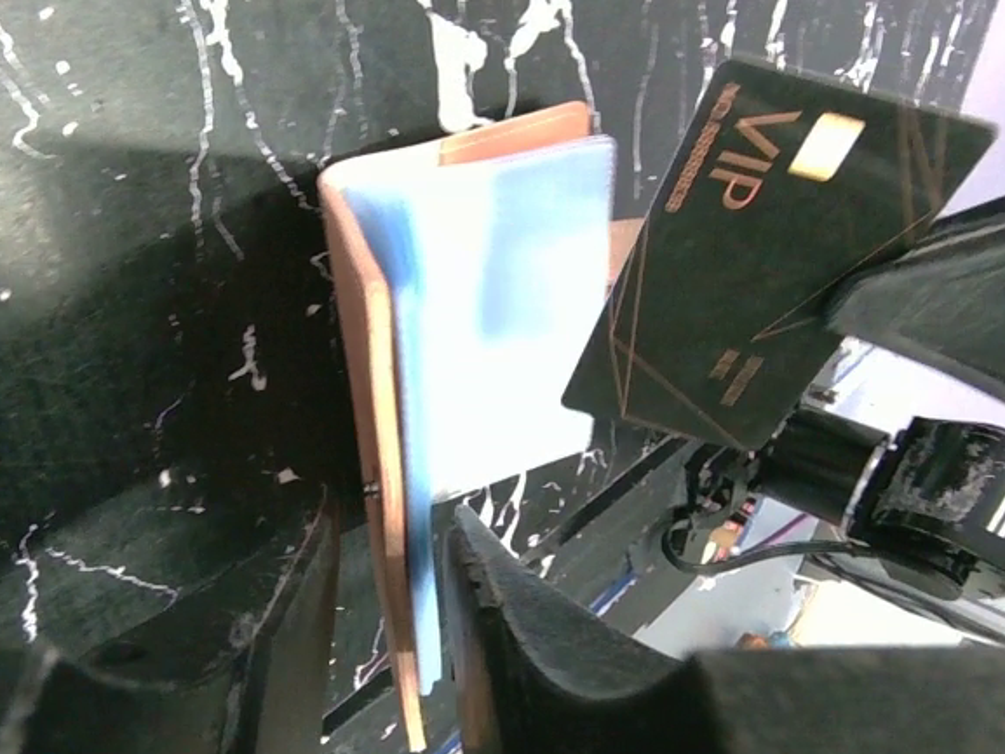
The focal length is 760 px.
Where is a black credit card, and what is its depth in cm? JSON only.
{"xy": [816, 175], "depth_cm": 14.2}
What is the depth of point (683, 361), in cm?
17.5
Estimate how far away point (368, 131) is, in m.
0.167
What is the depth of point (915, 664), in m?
0.033
